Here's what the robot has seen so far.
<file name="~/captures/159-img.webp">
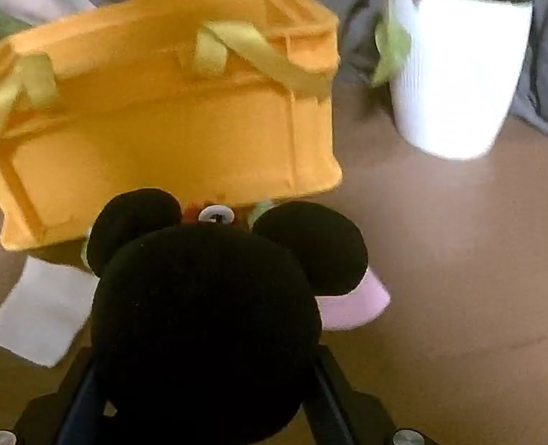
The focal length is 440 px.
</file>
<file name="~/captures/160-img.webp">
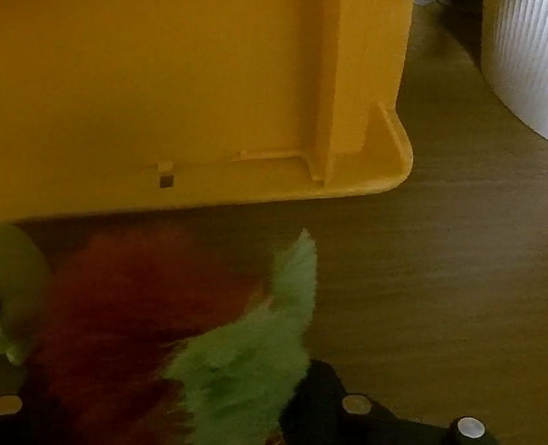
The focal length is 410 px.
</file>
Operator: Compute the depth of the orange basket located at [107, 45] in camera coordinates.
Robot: about 10.1 cm
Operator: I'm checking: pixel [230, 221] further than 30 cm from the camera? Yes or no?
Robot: no
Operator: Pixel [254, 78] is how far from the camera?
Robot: about 12.1 cm
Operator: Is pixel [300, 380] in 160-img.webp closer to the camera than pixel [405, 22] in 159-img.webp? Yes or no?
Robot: yes
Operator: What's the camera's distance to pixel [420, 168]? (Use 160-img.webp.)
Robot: about 17.4 cm
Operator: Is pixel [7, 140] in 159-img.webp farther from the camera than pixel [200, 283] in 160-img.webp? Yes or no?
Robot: yes
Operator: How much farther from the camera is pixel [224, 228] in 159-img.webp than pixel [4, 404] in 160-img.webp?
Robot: 3.9 cm
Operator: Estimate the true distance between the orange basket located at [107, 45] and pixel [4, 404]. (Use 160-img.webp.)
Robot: about 9.9 cm
